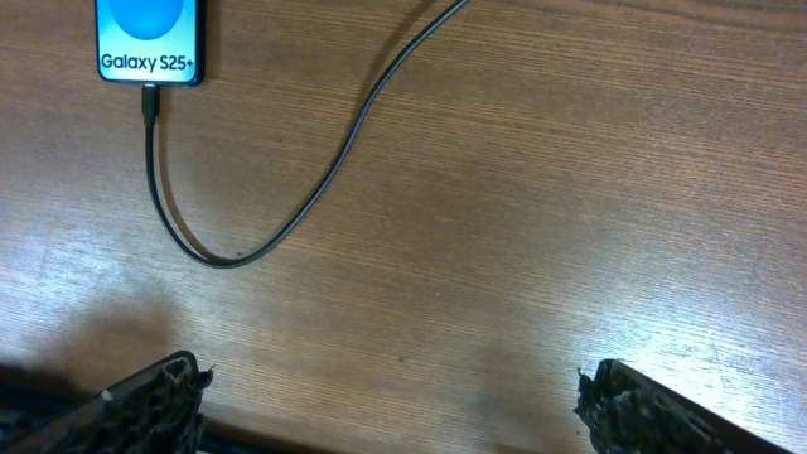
Prompt: Gripper needs to go left or right to reach the phone?
Response: Left.

Prompt: From the fingertips, how far forward (along the gripper axis) is the phone? No need to be exact.
Response: 222 mm.

Prompt: Along the gripper frame's vertical axis, how far is the phone from where the gripper points? No need to be exact.
Response: 77 mm up.

